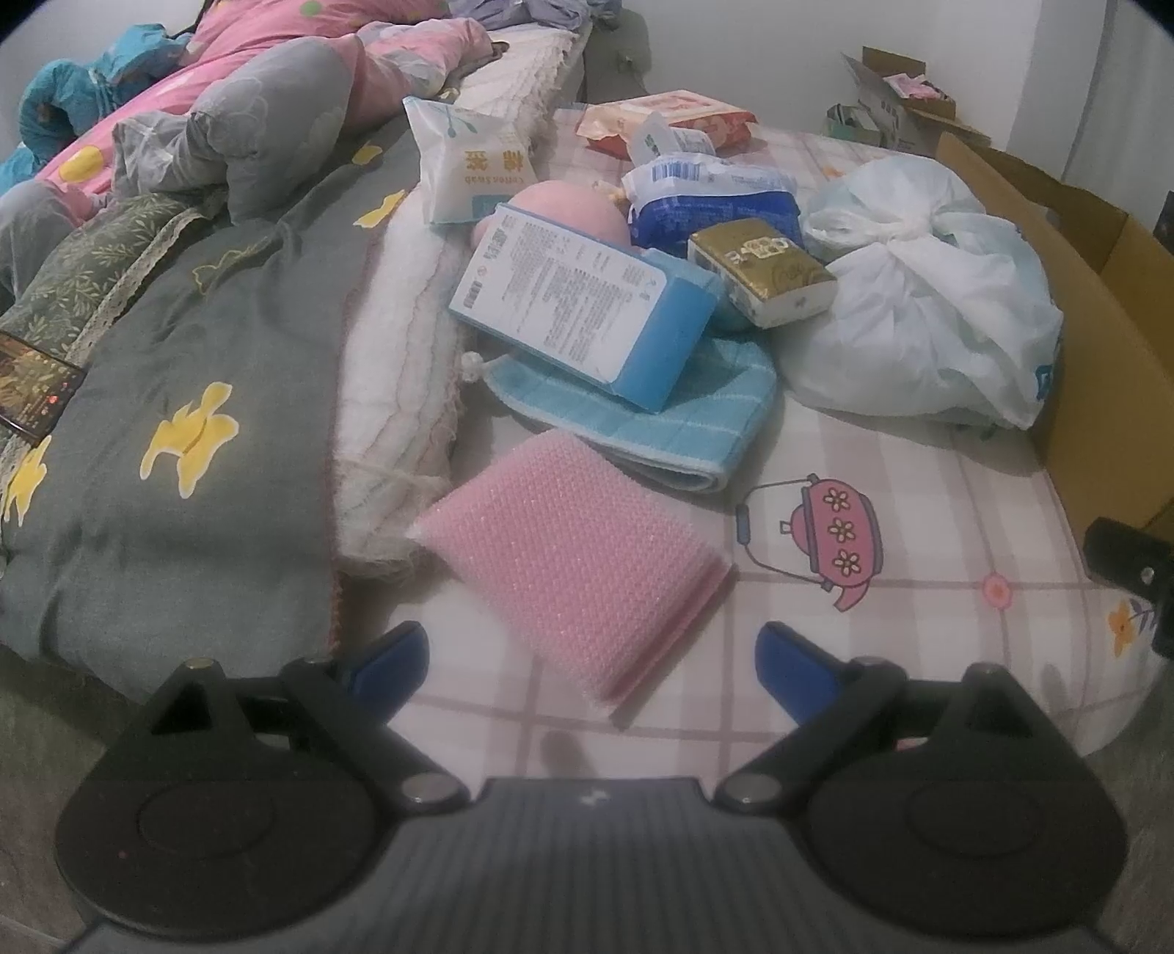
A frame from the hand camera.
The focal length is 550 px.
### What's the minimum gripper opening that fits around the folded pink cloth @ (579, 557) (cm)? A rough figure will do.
11 cm

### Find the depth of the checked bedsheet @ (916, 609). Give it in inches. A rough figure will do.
9 in

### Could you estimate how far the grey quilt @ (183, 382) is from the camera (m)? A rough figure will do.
0.26 m

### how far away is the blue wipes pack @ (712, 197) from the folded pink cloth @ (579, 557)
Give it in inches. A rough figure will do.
11 in

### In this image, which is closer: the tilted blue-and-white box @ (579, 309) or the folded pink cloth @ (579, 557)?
the folded pink cloth

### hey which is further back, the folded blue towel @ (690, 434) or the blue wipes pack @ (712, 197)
the blue wipes pack

